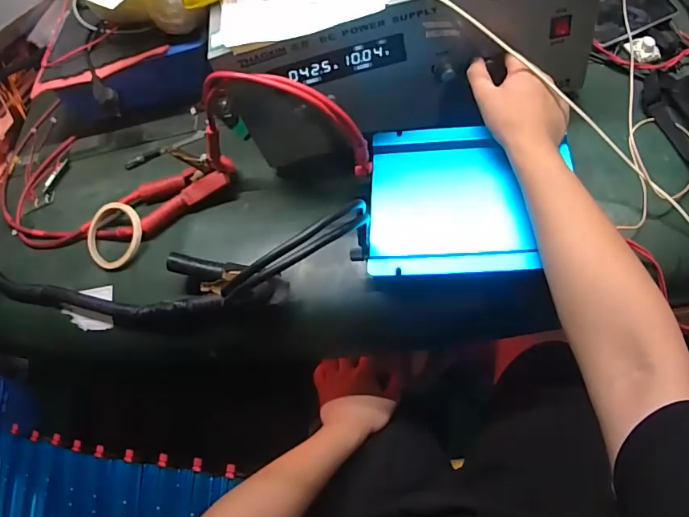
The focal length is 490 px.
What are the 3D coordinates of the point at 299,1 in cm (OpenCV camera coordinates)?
(-4.6, -25.5, 44.2)

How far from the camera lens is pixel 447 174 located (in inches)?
20.49

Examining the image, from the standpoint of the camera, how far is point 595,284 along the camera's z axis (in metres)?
0.350

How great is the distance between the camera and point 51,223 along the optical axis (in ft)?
2.262

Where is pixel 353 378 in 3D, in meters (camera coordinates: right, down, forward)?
(0.012, 0.168, 0.676)

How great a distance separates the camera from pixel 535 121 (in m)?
0.440

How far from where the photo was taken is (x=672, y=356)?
30.0 cm

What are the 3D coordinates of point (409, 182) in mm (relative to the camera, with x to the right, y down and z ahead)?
(70, -80, 521)

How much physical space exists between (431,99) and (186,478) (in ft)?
2.316

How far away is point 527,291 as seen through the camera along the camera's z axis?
0.548 metres

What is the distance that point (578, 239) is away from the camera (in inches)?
15.00

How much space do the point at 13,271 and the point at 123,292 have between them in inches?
10.27

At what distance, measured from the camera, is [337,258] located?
0.552 m

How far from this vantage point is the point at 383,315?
1.879ft
